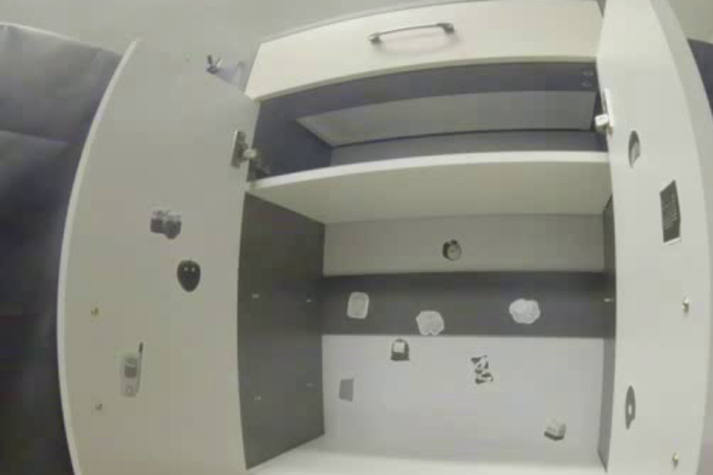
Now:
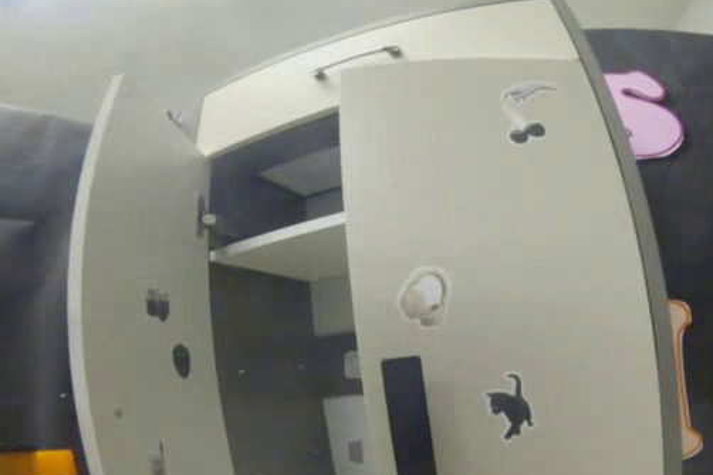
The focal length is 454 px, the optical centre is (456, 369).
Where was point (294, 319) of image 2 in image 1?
[307, 256]
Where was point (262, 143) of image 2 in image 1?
[309, 93]
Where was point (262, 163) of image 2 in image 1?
[302, 111]
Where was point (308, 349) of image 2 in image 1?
[316, 285]
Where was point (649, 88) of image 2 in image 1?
hidden
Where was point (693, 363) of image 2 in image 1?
hidden
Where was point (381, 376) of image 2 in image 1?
moved
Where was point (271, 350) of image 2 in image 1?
[284, 284]
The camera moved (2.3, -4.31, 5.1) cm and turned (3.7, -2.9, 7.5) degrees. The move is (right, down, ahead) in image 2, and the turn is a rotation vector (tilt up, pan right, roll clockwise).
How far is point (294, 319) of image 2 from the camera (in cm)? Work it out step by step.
Same point in image 1: (307, 256)
Lens distortion: too large to triangulate
Estimated depth ≈ 69.5 cm
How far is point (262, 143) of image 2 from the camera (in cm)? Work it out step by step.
Same point in image 1: (309, 93)
Lens distortion: too large to triangulate
Estimated depth ≈ 49.9 cm
